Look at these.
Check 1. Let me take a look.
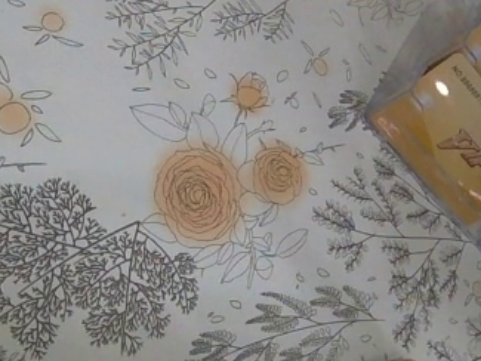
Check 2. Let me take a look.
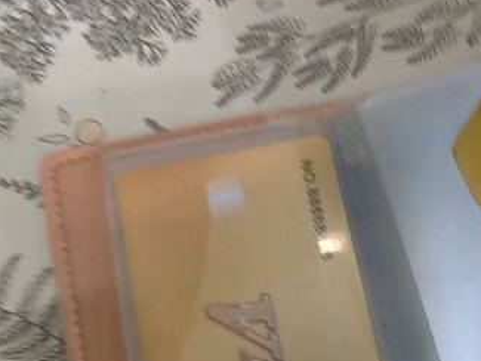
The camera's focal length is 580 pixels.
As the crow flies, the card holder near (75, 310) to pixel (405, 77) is 4.2 inches.
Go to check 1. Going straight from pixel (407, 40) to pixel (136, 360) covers 9.1 inches.
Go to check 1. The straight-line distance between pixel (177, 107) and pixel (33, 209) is 2.8 inches.
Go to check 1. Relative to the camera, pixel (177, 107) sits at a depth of 9.5 inches.
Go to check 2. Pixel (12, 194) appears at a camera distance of 6.0 inches.
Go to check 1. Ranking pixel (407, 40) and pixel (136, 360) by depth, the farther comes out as pixel (407, 40).
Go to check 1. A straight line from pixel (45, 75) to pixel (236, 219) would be 3.8 inches long.
